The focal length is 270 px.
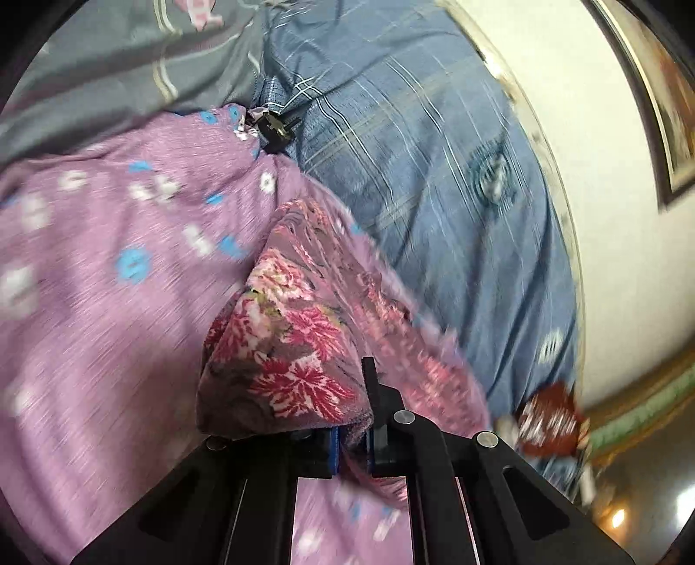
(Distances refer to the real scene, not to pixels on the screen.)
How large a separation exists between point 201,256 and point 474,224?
13.49 inches

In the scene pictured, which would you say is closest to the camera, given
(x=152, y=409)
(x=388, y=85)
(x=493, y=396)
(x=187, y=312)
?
(x=152, y=409)

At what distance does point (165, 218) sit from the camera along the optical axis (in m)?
0.15

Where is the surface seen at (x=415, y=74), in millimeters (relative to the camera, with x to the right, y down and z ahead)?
(86, -290, 255)

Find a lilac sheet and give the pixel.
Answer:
(108, 260)

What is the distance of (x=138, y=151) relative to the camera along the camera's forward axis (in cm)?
13.7

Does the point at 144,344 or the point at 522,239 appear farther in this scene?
the point at 522,239

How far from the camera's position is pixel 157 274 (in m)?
0.14

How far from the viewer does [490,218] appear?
1.128 feet

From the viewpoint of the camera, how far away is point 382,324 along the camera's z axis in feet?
0.86

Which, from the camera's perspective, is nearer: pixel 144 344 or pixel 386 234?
pixel 144 344

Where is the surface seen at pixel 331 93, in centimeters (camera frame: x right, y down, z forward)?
(-2.1, -24.1, 25.5)

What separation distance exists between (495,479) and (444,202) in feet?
1.13

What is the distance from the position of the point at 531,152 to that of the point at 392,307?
0.36 meters

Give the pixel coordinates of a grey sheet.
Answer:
(108,57)

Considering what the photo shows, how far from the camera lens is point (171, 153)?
17.0 centimetres

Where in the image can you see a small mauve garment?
[295,347]

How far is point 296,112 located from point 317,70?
6.5 centimetres

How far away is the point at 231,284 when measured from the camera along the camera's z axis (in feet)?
0.64

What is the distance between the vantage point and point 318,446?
65mm

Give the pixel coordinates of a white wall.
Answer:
(564, 130)
